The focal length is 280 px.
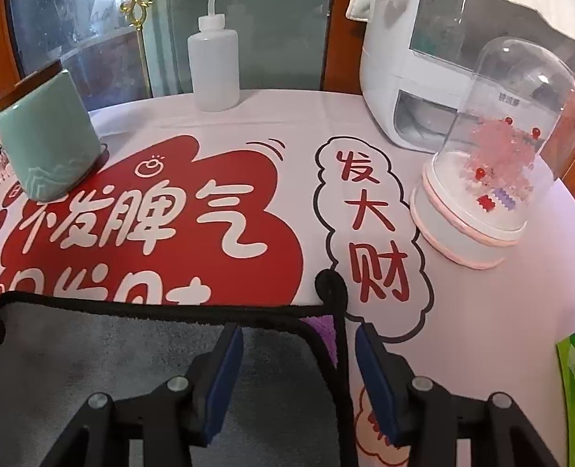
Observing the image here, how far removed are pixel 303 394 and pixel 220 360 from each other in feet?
0.206

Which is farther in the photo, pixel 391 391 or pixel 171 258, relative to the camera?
pixel 171 258

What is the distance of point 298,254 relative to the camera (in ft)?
0.650

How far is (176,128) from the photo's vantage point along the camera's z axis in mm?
311

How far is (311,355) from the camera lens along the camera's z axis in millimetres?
139

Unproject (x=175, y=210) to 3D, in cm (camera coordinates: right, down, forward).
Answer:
(-9.4, -2.1, 22.4)

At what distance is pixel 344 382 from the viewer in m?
0.131

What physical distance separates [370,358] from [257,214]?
0.155 m

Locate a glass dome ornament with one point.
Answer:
[496, 169]

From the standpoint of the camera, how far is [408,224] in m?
0.220

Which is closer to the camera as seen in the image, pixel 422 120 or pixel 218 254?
pixel 218 254

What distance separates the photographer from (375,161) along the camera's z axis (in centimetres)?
27.5

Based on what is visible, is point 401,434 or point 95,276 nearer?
point 401,434

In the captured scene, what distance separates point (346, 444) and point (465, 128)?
0.211 m

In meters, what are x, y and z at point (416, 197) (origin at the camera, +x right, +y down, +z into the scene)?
(0.109, -0.032, 0.222)

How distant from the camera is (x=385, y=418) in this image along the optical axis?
0.218 ft

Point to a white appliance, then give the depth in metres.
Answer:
(450,54), 0.194 metres

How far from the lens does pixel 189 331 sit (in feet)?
0.494

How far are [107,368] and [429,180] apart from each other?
0.257 m
